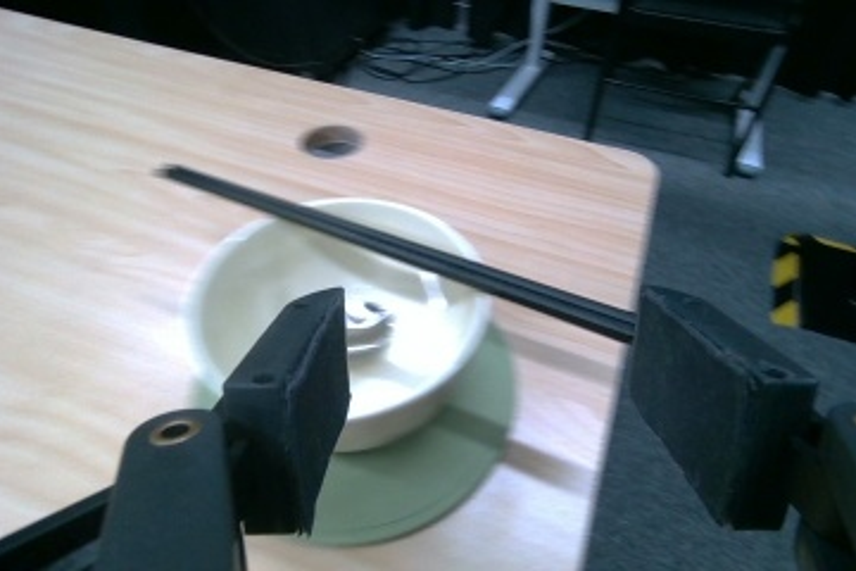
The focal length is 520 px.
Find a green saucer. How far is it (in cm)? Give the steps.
Position in the image: (395, 484)
Endpoints: (319, 544), (515, 381)
Span in pixels = √((515 − 319)² + (544 − 381)²) = 255 px
Real span ≈ 11.7 cm
Depth = focal length × real span ÷ span in pixels = 520 × 11.7 ÷ 255 = 23.9 cm
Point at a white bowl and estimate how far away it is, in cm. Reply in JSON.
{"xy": [277, 260], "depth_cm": 24.9}
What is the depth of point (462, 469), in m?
0.234
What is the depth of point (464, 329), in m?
0.225
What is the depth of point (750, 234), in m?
1.350
